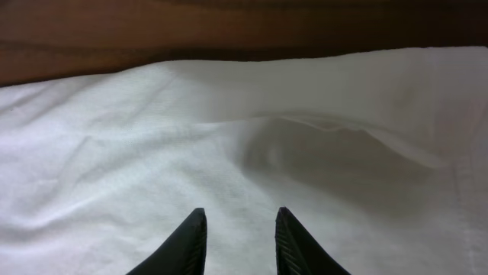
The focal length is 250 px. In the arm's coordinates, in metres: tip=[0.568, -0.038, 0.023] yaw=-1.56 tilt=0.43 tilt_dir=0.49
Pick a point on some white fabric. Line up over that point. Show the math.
White fabric: pixel (142, 143)
Going straight down, the gripper lands at: (254, 203)
Gap right in the image ≈ -0.062 m
Gap up in the image ≈ 0.029 m
Image right, in the arm's axes = (cos(yaw), sin(yaw)) = (cos(-1.56), sin(-1.56)) = (0.011, -1.000)
Image up, in the arm's axes = (-sin(yaw), cos(yaw)) = (1.000, 0.011)
Move = gap right × image right + gap up × image up = -0.062 × (0.011, -1.000) + 0.029 × (1.000, 0.011) = (0.028, 0.062) m
Goal = tip + move = (0.568, -0.038) + (0.028, 0.062) = (0.596, 0.024) m
Length of the move = √(0.028² + 0.062²) = 0.068 m
Lined up before the move (within 0.02 m)? 0.068 ≥ 0.02, so no
